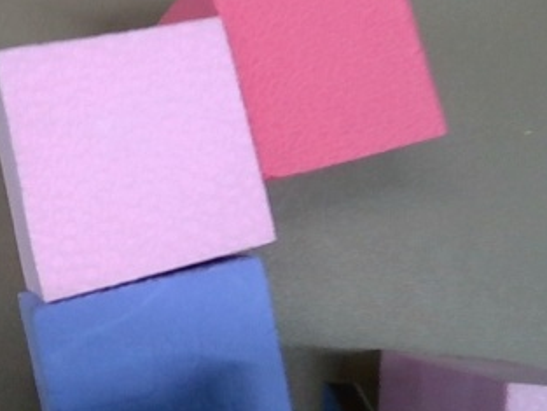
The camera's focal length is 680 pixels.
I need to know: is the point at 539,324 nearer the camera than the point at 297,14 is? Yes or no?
no
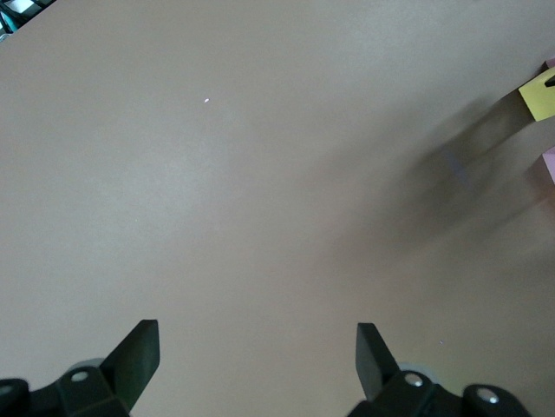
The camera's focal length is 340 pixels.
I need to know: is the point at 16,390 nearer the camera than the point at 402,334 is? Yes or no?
yes
